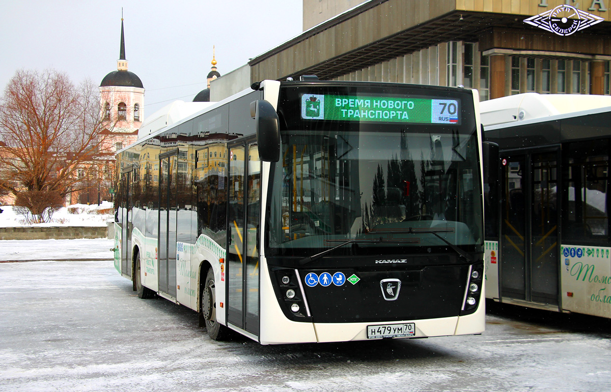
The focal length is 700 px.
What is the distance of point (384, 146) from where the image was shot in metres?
7.05

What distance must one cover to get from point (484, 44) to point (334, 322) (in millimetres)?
19840

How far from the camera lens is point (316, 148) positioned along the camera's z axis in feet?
22.5

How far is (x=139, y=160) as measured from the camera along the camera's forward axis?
44.9ft

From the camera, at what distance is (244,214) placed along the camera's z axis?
7551 millimetres

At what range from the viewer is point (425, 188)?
23.2 ft

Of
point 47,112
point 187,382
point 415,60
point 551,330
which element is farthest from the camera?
point 47,112

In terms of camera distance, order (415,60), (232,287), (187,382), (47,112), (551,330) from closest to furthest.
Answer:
1. (187,382)
2. (232,287)
3. (551,330)
4. (415,60)
5. (47,112)

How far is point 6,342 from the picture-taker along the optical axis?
8789 mm

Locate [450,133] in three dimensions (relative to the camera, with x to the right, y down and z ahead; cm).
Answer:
(152, -65, 733)

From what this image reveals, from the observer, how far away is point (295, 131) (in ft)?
22.6

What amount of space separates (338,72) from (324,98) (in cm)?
2512

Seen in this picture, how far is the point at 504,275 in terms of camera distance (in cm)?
1043

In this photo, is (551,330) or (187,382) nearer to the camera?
(187,382)

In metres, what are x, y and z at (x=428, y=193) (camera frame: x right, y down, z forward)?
(1.24, -0.02, 7.07)

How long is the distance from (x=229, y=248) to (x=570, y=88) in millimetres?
22264

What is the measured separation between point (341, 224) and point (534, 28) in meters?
20.0

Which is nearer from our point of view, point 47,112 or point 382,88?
point 382,88

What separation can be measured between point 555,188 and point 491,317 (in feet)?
8.24

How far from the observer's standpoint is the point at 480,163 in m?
7.43

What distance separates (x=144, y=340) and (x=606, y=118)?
21.2ft

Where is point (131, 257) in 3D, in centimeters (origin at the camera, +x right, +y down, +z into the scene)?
(-358, 127, 1441)

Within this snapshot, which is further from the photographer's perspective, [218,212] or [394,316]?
[218,212]
